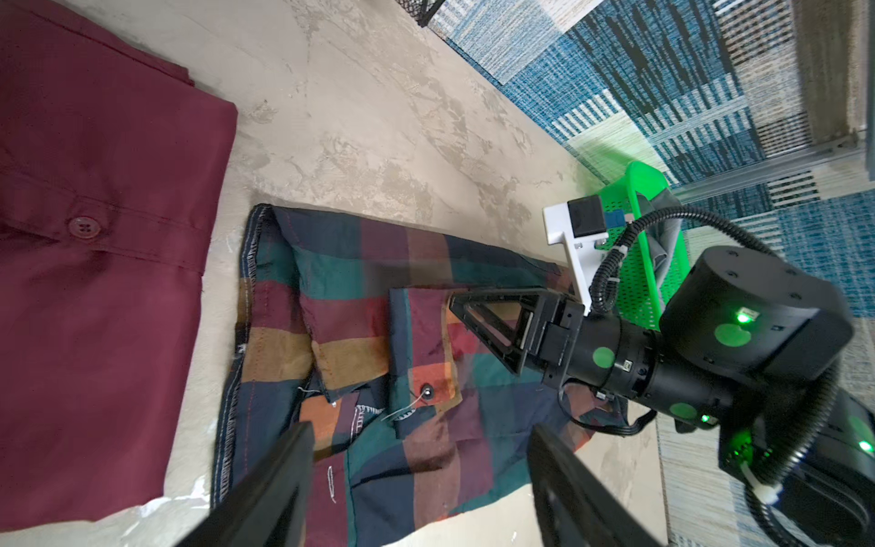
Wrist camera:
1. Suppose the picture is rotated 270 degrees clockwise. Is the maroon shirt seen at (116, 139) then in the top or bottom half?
bottom
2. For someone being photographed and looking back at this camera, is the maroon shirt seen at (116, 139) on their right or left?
right
